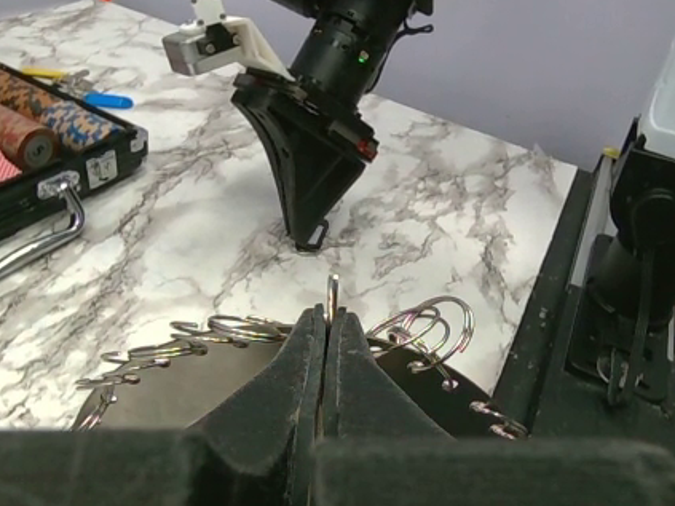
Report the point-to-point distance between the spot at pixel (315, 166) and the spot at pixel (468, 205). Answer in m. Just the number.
0.202

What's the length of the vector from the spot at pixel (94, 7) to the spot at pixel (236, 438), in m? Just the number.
0.923

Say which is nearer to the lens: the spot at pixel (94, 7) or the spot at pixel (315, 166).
spot at pixel (315, 166)

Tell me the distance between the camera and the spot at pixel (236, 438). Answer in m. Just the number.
0.077

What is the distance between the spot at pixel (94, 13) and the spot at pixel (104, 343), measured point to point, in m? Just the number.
0.618

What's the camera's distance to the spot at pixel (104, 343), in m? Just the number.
0.394

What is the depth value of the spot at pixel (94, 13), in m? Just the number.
0.846

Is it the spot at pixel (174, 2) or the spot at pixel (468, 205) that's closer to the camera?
spot at pixel (468, 205)

